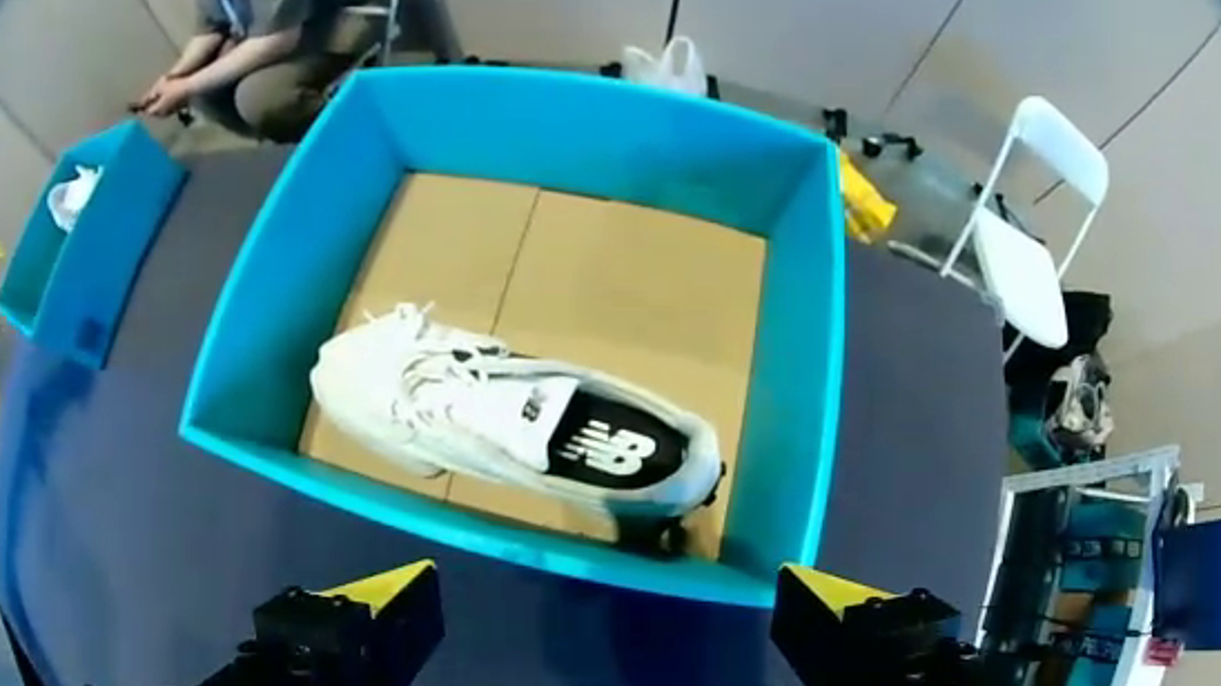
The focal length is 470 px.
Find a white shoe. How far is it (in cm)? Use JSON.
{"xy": [513, 433], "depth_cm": 23.7}
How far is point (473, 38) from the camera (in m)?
1.192
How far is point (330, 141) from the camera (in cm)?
26.9
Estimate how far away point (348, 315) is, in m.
0.360
